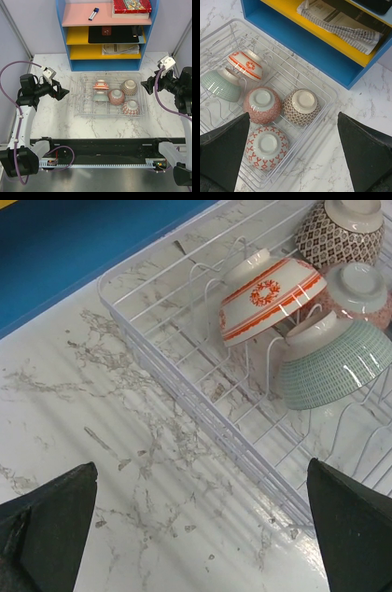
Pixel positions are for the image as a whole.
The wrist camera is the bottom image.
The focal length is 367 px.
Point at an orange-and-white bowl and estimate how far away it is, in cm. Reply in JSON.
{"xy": [268, 298], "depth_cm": 31.3}
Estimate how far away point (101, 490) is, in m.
0.358
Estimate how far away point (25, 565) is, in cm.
9.1
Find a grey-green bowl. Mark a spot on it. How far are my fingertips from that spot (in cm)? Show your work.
Where the fingertips would meet: at (201, 471), depth: about 14.9 cm
Grey-green bowl: at (338, 363), depth: about 30.0 cm
Ahead = object depth - fingertip depth = 30.0 - 14.9 = 15.1 cm
Right of the fingertips: about 11.1 cm
Down from the fingertips: about -6.9 cm
Distance = sqrt(ahead^2 + right^2 + down^2) = sqrt(15.1^2 + 11.1^2 + (-6.9)^2) = 20.0 cm
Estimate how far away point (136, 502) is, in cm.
35.8
